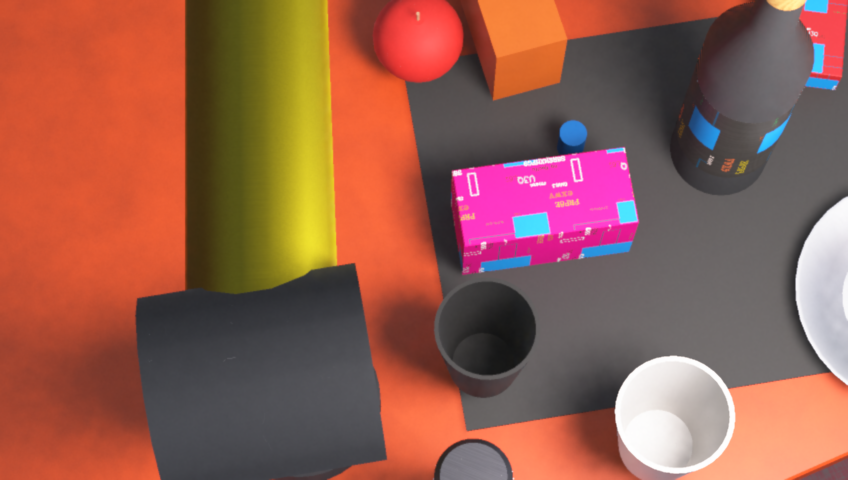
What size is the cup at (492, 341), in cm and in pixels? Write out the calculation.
True size: about 8.0 cm
Edges: (466, 281), (511, 383)
Size in the image = sqrt((511 - 466)^2 + (383 - 281)^2) = 111 px
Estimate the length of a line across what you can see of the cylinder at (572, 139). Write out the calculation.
True size: about 2.5 cm
Edges: (572, 121), (572, 153)
Size in the image = 153 - 121 = 32 px
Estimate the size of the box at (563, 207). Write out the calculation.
True size: about 13.2 cm
Edges: (454, 223), (633, 198)
Size in the image = sqrt((633 - 454)^2 + (223 - 198)^2) = 181 px
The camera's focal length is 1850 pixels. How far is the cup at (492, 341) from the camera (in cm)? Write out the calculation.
Depth = focal length * true size / size in the image = 1850 * 8.0 / 111 = 133.3 cm
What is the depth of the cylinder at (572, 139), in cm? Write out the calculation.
Depth = focal length * true size / size in the image = 1850 * 2.5 / 32 = 144.5 cm
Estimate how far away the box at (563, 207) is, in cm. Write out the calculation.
Depth = focal length * true size / size in the image = 1850 * 13.2 / 181 = 134.9 cm
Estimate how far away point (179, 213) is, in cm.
143.1
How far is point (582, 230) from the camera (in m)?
1.35
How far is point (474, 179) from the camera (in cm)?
136.2
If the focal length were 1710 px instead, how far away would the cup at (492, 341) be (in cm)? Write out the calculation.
Depth = focal length * true size / size in the image = 1710 * 8.0 / 111 = 123.2 cm
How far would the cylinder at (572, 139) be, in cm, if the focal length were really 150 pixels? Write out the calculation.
Depth = focal length * true size / size in the image = 150 * 2.5 / 32 = 11.7 cm
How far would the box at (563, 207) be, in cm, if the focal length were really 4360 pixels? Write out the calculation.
Depth = focal length * true size / size in the image = 4360 * 13.2 / 181 = 318.0 cm
